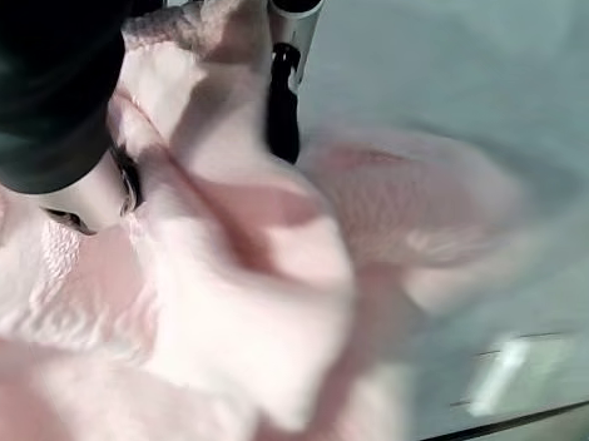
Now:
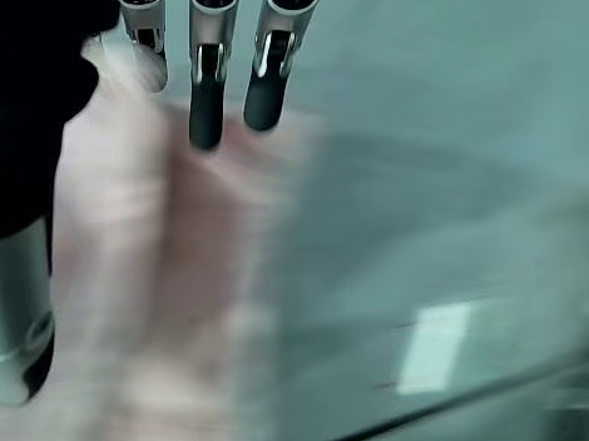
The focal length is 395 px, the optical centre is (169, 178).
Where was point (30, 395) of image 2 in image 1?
on the gripper
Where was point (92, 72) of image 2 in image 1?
on the gripper
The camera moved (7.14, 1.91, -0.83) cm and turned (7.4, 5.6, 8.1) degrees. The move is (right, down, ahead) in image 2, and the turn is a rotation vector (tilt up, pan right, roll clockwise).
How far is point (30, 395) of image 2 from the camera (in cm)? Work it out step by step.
Match in image 1: it moves with the camera, so can't triangulate
Estimated depth: about 9.1 cm
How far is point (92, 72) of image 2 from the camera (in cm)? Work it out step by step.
Match in image 1: it moves with the camera, so can't triangulate
Estimated depth: about 7.0 cm
